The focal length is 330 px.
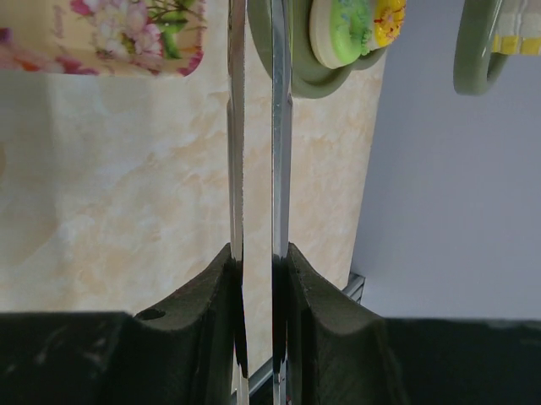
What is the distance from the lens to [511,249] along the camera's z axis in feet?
1.48

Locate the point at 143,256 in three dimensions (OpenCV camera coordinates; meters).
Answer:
(-0.082, 0.033, 0.212)

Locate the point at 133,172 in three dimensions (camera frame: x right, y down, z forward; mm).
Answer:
(-79, -19, 191)

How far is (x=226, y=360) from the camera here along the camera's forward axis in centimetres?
10.6

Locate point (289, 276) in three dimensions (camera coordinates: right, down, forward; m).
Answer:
(0.007, 0.025, 0.114)

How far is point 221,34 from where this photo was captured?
0.697 feet

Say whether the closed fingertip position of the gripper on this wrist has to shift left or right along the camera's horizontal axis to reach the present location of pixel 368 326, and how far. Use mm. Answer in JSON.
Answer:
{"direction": "right", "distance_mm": 16}

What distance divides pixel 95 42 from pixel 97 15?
1.2 centimetres

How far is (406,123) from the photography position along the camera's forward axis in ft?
1.59

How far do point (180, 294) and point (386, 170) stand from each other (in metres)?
0.49

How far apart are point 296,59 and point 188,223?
156mm

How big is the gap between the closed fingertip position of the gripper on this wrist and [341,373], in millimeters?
97

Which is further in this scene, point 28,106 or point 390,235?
point 390,235

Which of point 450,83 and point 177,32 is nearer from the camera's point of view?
point 177,32

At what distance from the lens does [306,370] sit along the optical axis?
7.6 cm

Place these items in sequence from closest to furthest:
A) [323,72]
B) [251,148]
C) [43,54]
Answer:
1. [43,54]
2. [251,148]
3. [323,72]

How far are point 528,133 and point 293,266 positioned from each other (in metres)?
0.44

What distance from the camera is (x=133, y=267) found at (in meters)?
0.21

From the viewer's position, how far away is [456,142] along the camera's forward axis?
17.85 inches

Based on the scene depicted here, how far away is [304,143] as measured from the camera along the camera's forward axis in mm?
330

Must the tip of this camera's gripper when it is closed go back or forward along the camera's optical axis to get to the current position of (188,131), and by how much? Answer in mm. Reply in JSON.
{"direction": "forward", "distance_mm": 64}

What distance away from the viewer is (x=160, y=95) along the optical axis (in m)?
0.19

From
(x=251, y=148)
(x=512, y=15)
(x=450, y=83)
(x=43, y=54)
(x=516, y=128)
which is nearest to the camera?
(x=43, y=54)

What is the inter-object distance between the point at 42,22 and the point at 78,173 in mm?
67

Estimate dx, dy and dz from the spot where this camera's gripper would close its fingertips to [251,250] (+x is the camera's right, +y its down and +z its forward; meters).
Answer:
(-0.014, 0.021, 0.157)

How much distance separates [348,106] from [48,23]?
0.31 meters

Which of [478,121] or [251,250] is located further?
[478,121]
